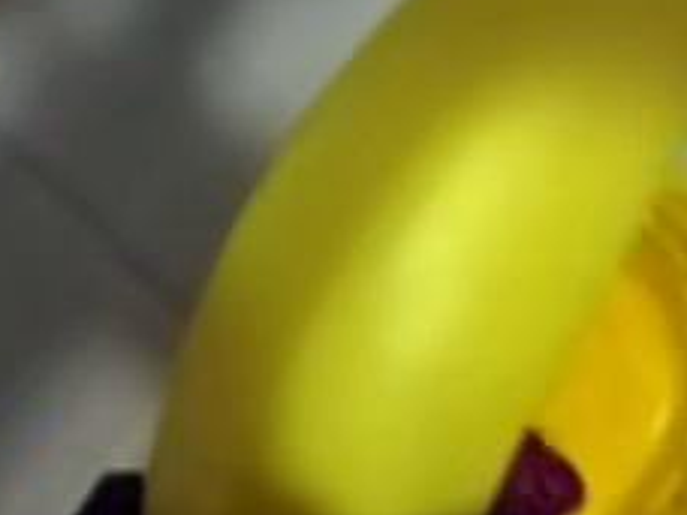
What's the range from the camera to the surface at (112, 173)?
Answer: ~0.342 m
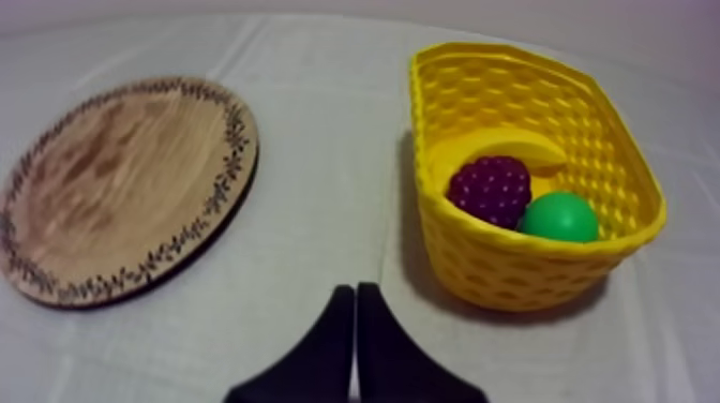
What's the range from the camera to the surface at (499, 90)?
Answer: ~0.372 m
